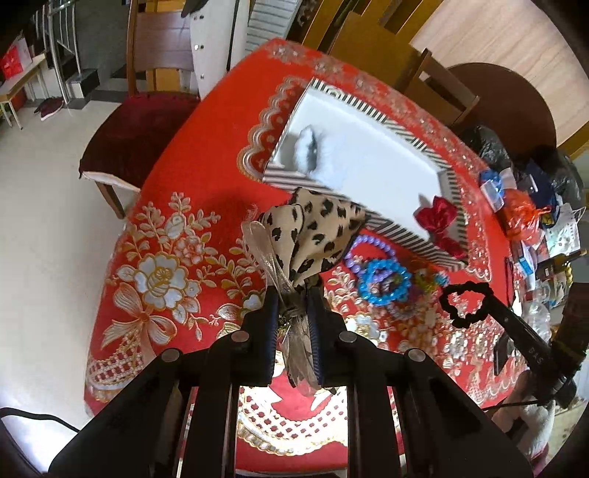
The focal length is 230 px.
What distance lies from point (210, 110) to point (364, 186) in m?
0.238

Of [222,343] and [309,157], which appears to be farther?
[309,157]

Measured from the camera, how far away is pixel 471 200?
435 millimetres

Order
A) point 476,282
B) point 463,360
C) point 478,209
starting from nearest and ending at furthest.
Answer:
point 463,360
point 476,282
point 478,209

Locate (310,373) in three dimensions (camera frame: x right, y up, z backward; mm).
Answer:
(11, -76, -114)

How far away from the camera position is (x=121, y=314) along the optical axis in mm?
151

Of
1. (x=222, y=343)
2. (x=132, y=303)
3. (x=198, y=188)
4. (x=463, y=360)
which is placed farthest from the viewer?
(x=463, y=360)

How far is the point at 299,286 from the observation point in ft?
0.396

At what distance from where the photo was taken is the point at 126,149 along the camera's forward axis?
1.667ft

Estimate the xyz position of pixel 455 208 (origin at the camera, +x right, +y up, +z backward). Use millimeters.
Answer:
(265, 52, -296)

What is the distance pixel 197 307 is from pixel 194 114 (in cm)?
24.3

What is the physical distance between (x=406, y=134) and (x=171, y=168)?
38.6 centimetres

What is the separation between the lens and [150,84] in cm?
86.9

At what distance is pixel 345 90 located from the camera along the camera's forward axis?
15.61 inches

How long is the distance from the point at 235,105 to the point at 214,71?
550 millimetres

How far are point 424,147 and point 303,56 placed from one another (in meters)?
0.354

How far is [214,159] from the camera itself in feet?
0.770

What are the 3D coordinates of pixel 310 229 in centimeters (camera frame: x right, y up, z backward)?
(1.0, 0.6, -11.8)

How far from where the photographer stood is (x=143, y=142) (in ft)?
1.757

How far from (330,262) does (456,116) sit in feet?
3.974

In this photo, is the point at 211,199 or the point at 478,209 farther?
the point at 478,209

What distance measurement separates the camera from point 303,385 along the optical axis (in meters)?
0.113

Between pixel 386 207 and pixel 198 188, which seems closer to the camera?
pixel 198 188
